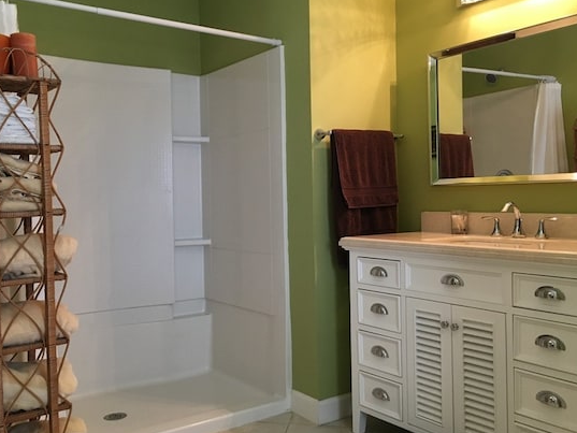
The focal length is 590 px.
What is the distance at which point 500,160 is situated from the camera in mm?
2558

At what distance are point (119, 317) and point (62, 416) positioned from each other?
624 millimetres

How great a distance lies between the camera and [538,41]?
240 centimetres

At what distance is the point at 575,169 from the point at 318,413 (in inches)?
60.0

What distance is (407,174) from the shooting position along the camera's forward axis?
300 centimetres

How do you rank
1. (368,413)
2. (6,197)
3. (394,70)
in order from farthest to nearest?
(394,70), (368,413), (6,197)

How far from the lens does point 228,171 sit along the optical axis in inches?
131

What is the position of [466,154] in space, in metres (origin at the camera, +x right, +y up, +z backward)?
(0.81, 0.28, -2.70)

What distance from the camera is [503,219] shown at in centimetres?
257

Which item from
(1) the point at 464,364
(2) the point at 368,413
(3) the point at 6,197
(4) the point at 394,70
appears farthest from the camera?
(4) the point at 394,70

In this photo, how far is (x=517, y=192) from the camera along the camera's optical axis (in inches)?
100

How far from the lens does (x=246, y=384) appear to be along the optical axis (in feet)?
10.7

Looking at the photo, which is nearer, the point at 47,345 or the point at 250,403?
the point at 47,345

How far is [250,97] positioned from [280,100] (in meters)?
0.28

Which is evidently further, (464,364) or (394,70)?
(394,70)

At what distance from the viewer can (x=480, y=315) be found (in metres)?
2.11

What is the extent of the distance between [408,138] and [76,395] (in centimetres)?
217

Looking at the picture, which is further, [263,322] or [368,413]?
[263,322]

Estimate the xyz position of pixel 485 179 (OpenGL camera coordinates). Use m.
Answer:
(0.86, 0.16, -2.61)

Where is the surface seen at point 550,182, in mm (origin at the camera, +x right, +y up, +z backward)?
(1052, 139, -2397)

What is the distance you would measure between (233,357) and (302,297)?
784 mm

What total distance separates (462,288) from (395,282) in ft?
1.01

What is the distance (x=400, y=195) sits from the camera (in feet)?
9.97
